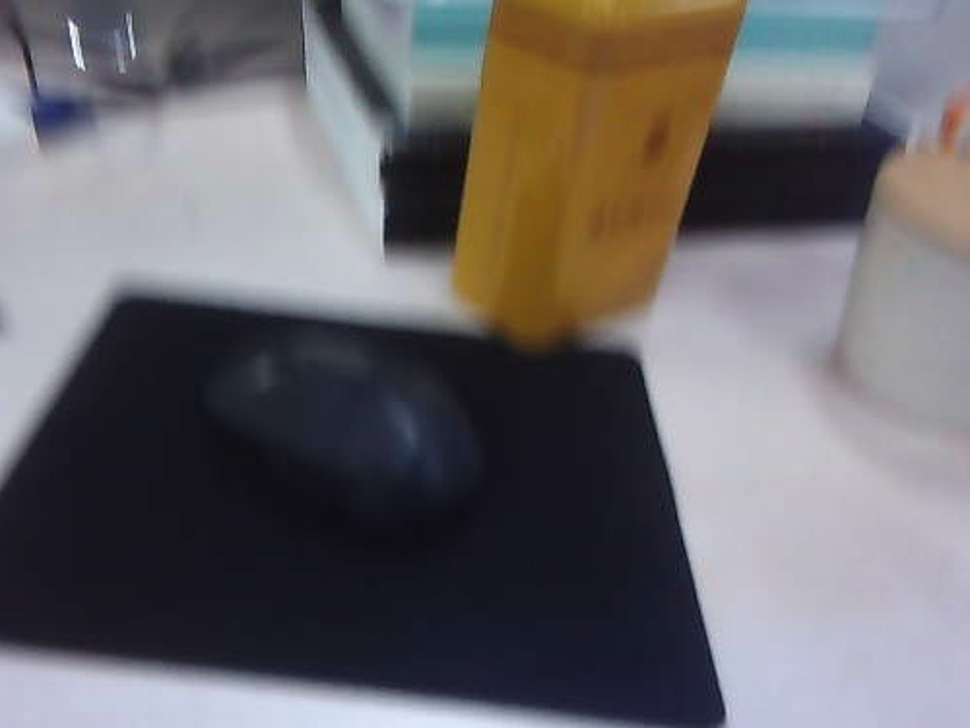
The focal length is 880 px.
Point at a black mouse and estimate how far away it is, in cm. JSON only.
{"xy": [355, 430], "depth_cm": 26.9}
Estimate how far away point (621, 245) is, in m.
0.361
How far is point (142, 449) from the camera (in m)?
0.301
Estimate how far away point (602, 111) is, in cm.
30.9
